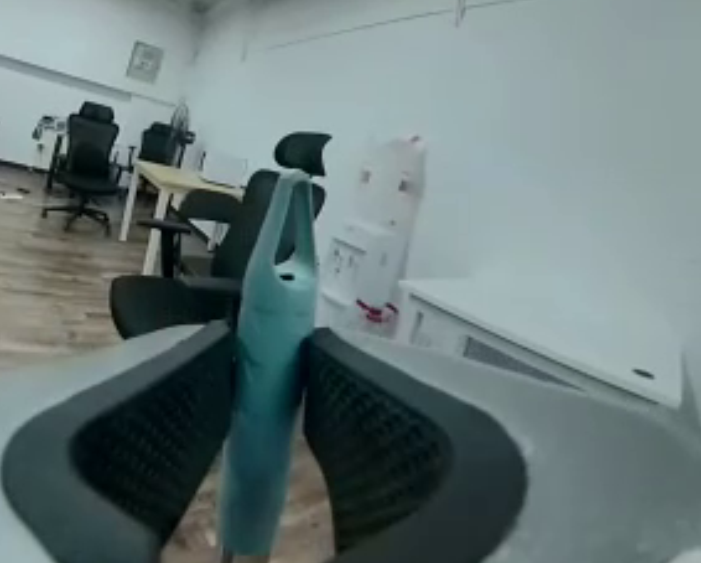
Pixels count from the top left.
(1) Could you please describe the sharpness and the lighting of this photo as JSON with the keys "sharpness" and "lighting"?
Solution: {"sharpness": "somewhat blurry", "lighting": "evenly lit indoors"}
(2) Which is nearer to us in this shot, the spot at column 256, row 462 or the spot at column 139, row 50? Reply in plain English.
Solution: The spot at column 256, row 462 sits closer.
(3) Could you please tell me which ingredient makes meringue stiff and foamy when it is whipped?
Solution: Egg whites
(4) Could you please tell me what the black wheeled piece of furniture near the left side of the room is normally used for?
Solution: It is normally used for sitting on, such as when working at a desk.
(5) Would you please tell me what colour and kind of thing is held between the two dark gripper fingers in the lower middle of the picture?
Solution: A teal object with a looped top
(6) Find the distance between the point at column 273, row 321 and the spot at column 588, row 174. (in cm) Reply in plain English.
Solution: Roughly 162cm.
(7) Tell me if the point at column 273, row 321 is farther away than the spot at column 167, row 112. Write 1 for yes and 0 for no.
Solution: 0
